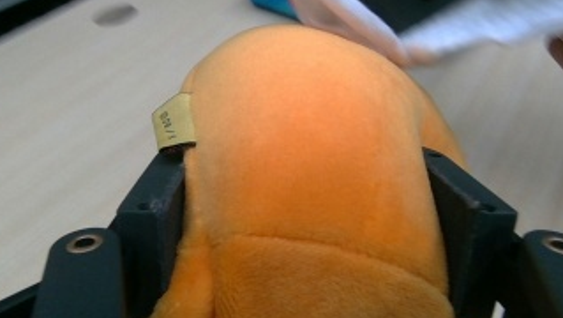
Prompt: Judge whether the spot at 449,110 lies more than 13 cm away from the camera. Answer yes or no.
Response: yes

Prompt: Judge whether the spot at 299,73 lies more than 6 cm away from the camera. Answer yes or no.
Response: yes

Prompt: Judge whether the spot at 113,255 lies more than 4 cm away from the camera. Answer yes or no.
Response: yes

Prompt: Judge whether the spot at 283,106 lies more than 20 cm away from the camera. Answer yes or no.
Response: no

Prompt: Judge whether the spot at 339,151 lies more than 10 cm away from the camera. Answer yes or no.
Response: no

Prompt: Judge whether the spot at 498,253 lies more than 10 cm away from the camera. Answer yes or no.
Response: no

